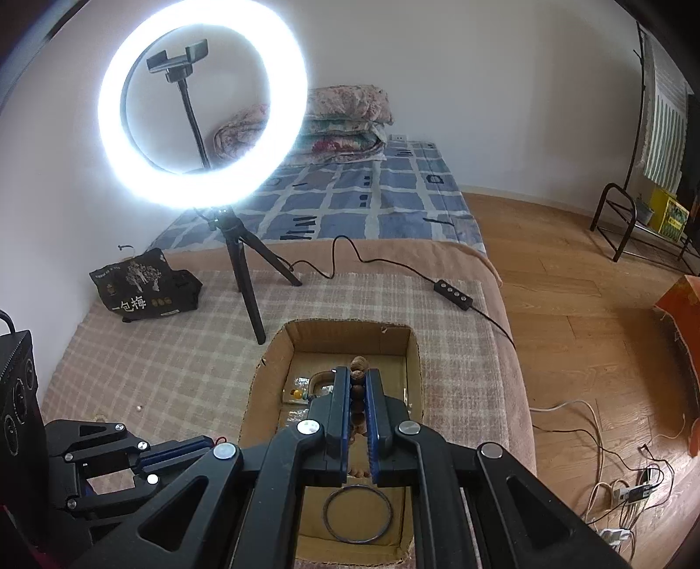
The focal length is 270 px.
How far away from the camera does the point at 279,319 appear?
422 millimetres

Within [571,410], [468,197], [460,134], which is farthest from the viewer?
[468,197]

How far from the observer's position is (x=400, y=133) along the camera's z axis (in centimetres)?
125.8

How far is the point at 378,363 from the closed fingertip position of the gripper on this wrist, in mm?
222

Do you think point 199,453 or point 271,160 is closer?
point 199,453

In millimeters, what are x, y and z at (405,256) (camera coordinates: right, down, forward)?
(102, -92, 501)

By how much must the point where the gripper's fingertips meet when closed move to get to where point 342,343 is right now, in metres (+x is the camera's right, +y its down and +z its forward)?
(-0.013, 0.014, 0.219)

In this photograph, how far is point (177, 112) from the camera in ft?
2.207

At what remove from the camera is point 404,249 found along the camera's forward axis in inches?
20.37

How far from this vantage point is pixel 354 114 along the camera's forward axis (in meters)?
0.796

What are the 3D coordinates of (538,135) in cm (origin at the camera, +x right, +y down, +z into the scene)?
(108.3, -98.3, 104.5)

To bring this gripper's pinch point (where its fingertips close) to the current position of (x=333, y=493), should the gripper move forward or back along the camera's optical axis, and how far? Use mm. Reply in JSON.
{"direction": "forward", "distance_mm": 104}

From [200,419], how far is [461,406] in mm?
346

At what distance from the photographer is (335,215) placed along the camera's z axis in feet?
2.206

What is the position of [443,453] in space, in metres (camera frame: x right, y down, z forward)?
(0.027, 0.044, 0.067)

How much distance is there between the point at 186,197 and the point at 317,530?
0.408 meters

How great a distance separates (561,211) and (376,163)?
1343 millimetres

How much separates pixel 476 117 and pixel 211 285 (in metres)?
1.500

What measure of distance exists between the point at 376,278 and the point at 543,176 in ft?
5.161

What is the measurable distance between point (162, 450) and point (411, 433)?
14.8cm

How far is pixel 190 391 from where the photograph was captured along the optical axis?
0.335 metres

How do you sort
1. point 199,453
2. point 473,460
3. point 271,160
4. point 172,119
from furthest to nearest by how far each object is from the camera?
1. point 172,119
2. point 271,160
3. point 199,453
4. point 473,460

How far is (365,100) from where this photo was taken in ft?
2.524

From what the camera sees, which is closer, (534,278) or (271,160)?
(271,160)

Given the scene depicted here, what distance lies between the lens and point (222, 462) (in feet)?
0.198

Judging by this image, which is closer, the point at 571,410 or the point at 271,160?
the point at 271,160

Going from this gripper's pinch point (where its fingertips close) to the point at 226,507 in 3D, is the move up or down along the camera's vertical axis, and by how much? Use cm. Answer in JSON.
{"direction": "down", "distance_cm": 1.6}
